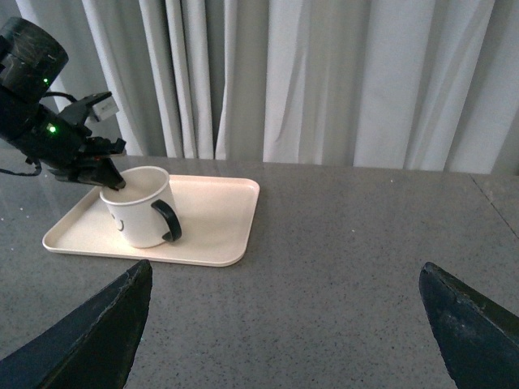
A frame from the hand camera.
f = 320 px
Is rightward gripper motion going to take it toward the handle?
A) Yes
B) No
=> B
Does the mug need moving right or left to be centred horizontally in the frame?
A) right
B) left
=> A
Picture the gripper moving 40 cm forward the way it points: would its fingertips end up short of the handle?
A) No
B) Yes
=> A
